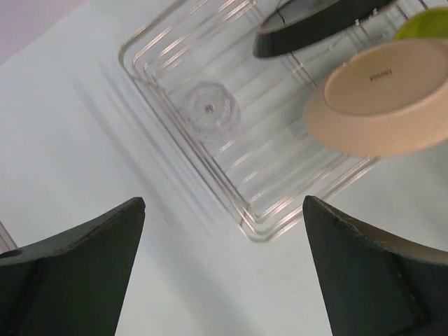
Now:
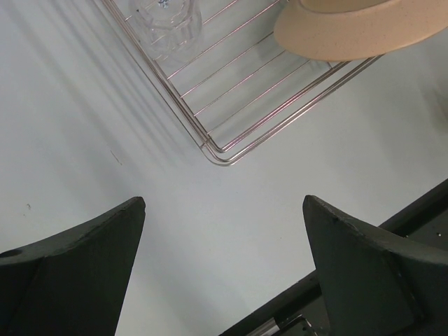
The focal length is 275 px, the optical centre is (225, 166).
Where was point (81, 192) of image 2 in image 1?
[139, 251]
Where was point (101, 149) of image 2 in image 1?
[156, 215]
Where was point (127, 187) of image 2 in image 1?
[176, 248]
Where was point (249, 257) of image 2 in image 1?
[285, 315]
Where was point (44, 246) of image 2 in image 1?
on the gripper
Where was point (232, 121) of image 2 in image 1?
[268, 190]
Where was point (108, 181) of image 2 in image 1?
[161, 242]
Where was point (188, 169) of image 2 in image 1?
[229, 233]
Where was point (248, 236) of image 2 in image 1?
[284, 296]
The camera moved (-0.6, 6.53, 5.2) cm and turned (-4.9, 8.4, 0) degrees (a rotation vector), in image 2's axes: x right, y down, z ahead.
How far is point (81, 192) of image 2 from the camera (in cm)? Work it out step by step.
Match in image 1: (139, 251)
Lens distortion: small
With the camera's turn undone = (139, 251) rotated by (4.9, -8.4, 0) degrees = (95, 230)
Shift in y = 230 - 192 = 38 px
Pixels from centre = 230 - 166 = 64 px
Depth = (focal length * move down - pixels from centre * move ahead) / shift = (275 * 6.53 - 64 * 5.2) / 38 = (1795.75 - 332.8) / 38 = 1462.95 / 38 = 38.5 cm
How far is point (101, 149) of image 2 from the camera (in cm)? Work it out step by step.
Match in image 1: (156, 215)
Lens distortion: small
With the camera's turn undone = (156, 215) rotated by (4.9, -8.4, 0) degrees = (112, 193)
Shift in y = 193 - 149 = 44 px
Pixels from centre = 193 - 166 = 27 px
Depth = (focal length * move down - pixels from centre * move ahead) / shift = (275 * 6.53 - 27 * 5.2) / 44 = (1795.75 - 140.4) / 44 = 1655.35 / 44 = 37.6 cm
